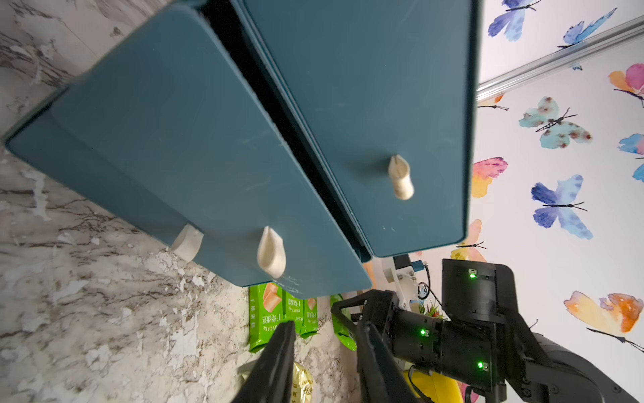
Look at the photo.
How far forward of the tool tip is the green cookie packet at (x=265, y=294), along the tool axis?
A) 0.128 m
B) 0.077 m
A)
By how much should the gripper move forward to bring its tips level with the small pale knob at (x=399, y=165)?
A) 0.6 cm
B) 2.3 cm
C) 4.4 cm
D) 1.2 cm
C)
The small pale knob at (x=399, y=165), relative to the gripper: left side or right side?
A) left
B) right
B)
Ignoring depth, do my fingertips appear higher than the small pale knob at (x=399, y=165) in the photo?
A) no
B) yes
A)
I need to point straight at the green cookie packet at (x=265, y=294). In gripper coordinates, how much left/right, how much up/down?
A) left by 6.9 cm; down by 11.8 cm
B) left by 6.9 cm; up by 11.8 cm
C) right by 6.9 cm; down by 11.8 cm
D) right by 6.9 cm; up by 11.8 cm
A)
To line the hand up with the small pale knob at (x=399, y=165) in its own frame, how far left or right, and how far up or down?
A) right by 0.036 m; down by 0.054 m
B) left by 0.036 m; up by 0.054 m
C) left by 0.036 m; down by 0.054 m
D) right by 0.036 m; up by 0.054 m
D)
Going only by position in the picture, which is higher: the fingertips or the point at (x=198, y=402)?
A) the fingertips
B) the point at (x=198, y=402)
A)
